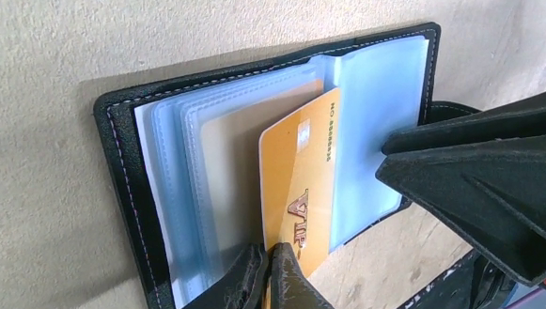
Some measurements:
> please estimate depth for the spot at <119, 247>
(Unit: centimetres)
13.3
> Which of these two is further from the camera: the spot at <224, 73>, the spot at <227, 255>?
spot at <227, 255>
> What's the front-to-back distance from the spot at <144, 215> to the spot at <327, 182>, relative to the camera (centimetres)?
4.4
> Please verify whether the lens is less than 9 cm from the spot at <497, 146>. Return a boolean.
false
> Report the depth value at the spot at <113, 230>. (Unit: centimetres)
12.9
